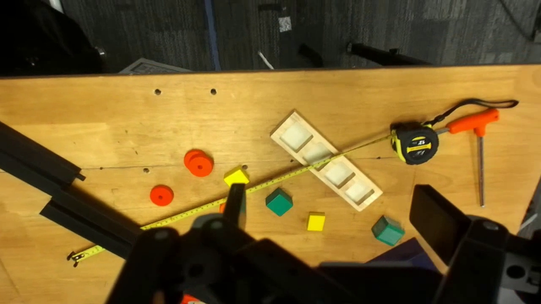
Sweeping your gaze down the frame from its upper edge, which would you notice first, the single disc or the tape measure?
The tape measure

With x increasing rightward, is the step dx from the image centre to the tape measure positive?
Yes

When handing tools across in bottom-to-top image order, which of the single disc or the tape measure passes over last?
The tape measure

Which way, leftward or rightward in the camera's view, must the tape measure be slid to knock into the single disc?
Leftward

